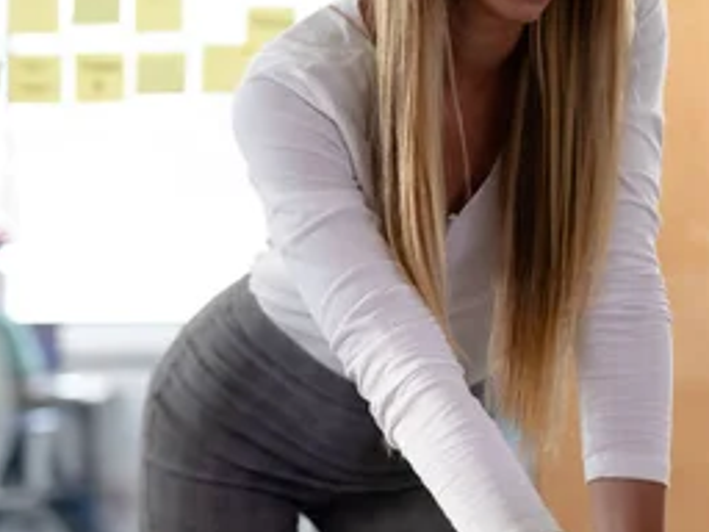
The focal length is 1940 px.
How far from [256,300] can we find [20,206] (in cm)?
163

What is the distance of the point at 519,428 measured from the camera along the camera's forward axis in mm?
1829

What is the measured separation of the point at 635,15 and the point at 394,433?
51cm

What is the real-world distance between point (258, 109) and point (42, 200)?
1937 mm

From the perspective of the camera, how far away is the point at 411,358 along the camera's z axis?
4.60 feet

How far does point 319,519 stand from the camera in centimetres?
186

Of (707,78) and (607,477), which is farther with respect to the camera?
(707,78)

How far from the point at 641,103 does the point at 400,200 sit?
0.92ft

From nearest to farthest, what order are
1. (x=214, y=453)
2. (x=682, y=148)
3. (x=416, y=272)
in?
(x=416, y=272) → (x=214, y=453) → (x=682, y=148)

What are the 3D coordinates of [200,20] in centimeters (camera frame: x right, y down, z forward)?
(-26, -42, 333)

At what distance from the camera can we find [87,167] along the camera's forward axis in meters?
3.39

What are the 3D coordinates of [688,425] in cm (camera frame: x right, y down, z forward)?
(56, 27, 325)

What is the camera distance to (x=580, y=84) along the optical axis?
1.67 meters

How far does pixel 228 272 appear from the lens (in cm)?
346

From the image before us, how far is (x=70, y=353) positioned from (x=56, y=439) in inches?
9.6

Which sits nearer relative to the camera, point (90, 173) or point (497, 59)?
point (497, 59)

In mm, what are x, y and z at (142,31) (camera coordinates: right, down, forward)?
(-363, -402, 3335)

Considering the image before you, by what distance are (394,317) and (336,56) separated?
0.27 meters

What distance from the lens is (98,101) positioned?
10.9 feet

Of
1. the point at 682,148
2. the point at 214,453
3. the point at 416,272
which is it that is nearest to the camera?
the point at 416,272

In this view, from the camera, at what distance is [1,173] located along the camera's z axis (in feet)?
11.1

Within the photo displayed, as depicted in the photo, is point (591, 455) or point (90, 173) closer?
point (591, 455)

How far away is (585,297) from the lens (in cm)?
166
